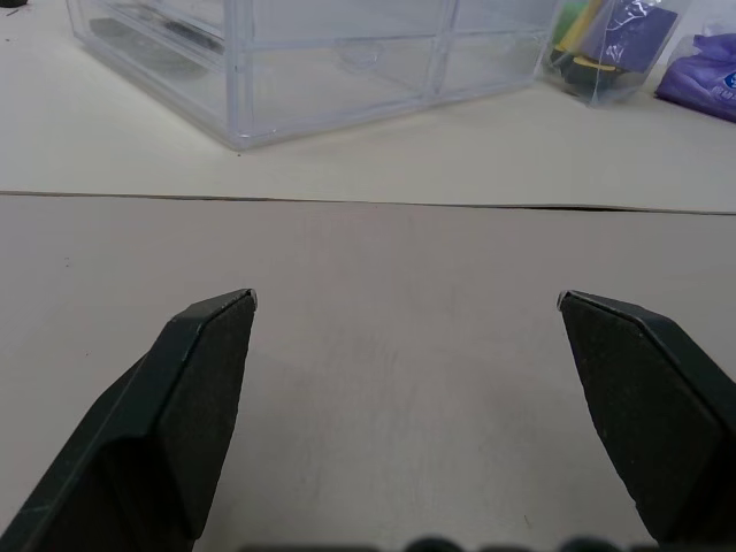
Q: Depth to the surface at 414,405, please.
A: Estimated at 0.117 m.
Q: Compute the depth of the surface at 317,472 in camera coordinates.
A: 0.100 m from the camera.
Q: Which is more close to camera, the surface at 313,427 or the surface at 217,436?
A: The surface at 217,436 is closest.
Q: how far is it the surface at 414,405 to the surface at 322,338
A: The distance is about 0.031 m.
